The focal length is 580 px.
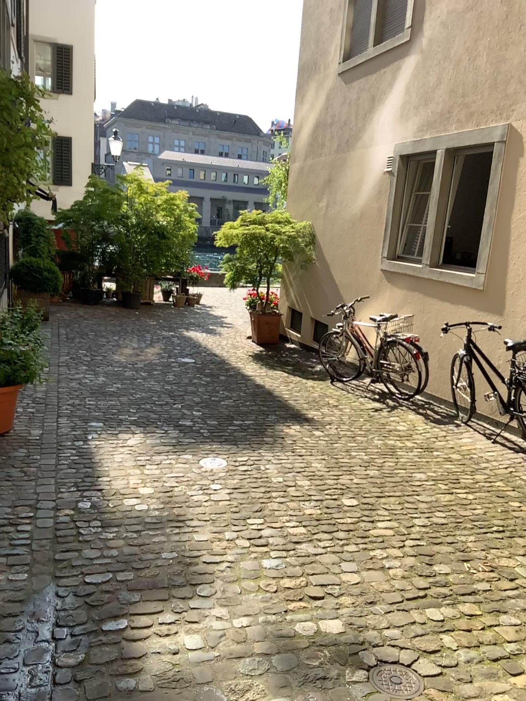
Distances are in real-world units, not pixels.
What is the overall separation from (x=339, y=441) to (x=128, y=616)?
2.70 m

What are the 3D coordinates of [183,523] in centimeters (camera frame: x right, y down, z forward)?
(-43, 92, 309)

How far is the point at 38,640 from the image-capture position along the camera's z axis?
2123mm

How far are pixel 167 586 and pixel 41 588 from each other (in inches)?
20.4

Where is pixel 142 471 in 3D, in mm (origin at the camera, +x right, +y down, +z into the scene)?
(-787, 793, 3777)

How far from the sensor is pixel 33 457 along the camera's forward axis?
3889mm

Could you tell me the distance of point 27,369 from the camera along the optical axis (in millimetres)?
4469

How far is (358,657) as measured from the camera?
214 cm

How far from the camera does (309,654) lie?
214cm

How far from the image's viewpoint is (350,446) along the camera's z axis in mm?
4582

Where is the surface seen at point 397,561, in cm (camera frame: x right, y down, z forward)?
(65, 104, 286)

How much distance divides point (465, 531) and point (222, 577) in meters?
1.46

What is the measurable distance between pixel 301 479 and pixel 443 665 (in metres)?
1.79

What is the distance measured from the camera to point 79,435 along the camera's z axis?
438 centimetres

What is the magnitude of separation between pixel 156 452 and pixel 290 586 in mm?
1847

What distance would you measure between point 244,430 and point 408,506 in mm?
1766

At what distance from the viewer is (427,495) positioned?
3.70 meters

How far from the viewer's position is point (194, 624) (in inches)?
89.3
